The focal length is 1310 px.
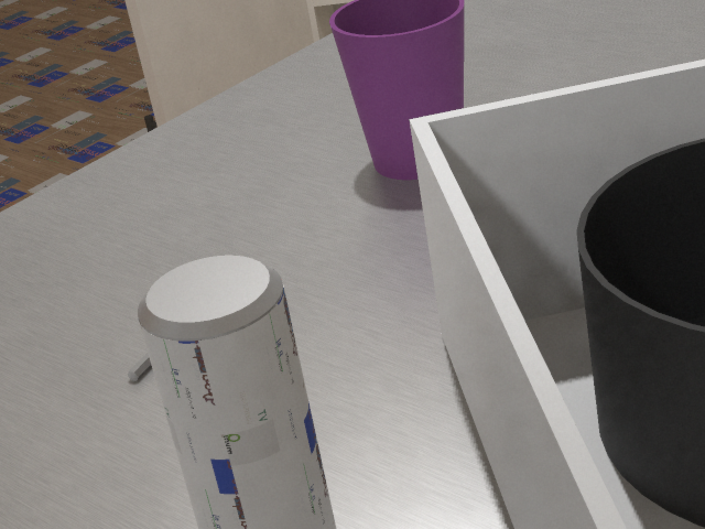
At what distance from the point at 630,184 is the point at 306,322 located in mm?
199

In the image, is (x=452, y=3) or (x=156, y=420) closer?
(x=156, y=420)

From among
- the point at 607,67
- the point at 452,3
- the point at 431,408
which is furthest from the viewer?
the point at 607,67

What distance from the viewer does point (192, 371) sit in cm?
45.8

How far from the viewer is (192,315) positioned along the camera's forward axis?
45.6 cm

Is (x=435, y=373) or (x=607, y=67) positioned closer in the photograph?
(x=435, y=373)

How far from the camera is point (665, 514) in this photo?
0.521m

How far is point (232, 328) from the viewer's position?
17.76 inches

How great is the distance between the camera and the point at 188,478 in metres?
0.495

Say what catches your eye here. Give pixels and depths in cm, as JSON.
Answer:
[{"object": "cup", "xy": [400, 71], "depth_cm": 77.1}]

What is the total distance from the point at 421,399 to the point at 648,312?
16.7cm

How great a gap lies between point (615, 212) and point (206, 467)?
0.706 ft

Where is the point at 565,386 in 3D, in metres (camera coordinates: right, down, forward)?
(0.098, 0.056, 0.605)

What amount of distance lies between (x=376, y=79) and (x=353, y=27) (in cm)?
5.9

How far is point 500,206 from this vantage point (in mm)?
624

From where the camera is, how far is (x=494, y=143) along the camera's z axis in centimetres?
60.7

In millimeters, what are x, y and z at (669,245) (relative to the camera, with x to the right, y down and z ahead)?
(146, -9, 604)

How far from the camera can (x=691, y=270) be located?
24.21 inches
